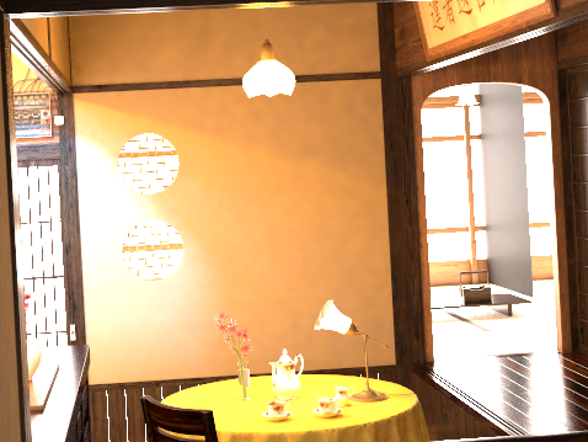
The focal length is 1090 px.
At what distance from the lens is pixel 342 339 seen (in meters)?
7.70

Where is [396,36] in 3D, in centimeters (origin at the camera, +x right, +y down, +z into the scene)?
(71, -128, 759)

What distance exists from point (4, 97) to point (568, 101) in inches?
206

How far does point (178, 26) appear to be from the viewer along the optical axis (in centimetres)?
743

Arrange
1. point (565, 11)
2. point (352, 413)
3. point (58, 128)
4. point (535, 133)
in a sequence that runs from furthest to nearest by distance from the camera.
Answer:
point (535, 133)
point (58, 128)
point (352, 413)
point (565, 11)

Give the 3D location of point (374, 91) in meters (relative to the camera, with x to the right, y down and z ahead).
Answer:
(0.56, -0.90, 7.65)

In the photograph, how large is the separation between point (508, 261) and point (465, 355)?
3686 mm

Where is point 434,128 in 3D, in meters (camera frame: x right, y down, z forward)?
(2.09, -1.38, 16.42)

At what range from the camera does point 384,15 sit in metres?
7.63

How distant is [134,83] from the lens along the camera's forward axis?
291 inches

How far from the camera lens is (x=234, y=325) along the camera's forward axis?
221 inches

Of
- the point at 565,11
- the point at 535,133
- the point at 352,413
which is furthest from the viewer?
the point at 535,133

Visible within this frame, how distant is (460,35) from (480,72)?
5.69ft

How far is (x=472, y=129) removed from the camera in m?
16.5

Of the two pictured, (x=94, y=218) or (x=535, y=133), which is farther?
(x=535, y=133)

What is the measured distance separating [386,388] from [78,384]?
1756mm

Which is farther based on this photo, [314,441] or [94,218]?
[94,218]

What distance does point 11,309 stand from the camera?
340cm

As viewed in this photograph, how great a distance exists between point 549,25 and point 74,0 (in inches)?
89.9

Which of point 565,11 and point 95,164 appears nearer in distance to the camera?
point 565,11

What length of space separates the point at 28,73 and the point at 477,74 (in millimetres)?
3129

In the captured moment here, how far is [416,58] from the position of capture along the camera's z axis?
23.4 feet

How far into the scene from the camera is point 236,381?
6126 mm
